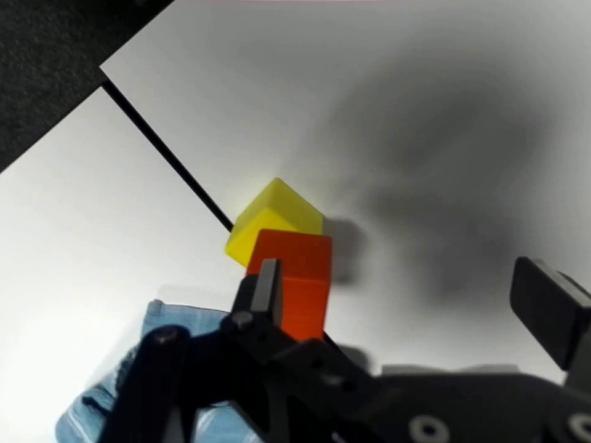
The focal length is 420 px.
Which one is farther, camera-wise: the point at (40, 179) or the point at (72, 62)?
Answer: point at (72, 62)
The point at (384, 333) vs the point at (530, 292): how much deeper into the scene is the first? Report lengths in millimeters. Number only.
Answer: 243
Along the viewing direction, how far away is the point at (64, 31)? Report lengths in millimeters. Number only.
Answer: 1030
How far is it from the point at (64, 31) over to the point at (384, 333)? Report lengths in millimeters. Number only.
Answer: 1060
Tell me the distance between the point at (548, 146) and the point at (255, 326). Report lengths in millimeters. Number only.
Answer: 270
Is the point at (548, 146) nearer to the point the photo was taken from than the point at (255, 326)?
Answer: no
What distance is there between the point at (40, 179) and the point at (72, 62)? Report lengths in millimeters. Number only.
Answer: 875
